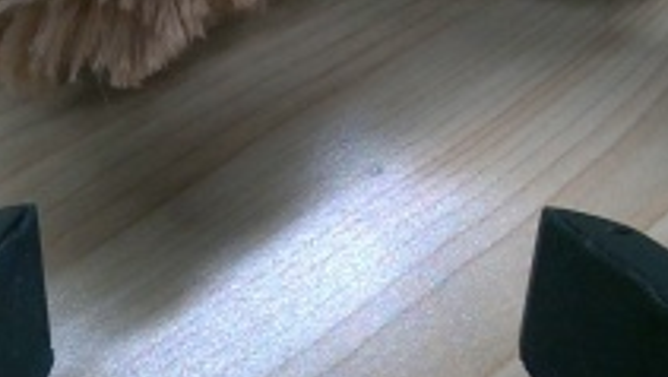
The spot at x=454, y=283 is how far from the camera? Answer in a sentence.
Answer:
Measured from the camera, the spot at x=454, y=283 is 0.139 metres away.
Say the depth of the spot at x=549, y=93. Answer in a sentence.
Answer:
From where the picture was taken, the spot at x=549, y=93 is about 0.174 metres away.
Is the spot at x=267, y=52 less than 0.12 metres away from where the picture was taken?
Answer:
No.
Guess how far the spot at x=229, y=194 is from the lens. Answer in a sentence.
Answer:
The spot at x=229, y=194 sits 0.140 metres from the camera.
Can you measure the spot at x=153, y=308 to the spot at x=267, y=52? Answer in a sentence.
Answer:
The spot at x=153, y=308 and the spot at x=267, y=52 are 0.070 metres apart.
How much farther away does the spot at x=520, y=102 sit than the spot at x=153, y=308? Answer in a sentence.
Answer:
In this image, the spot at x=520, y=102 is behind the spot at x=153, y=308 by roughly 0.047 metres.
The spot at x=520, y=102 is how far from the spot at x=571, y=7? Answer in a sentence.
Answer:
The spot at x=571, y=7 and the spot at x=520, y=102 are 0.039 metres apart.
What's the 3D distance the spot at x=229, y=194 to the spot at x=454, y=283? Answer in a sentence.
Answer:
The vector from the spot at x=229, y=194 to the spot at x=454, y=283 has a length of 0.048 metres.
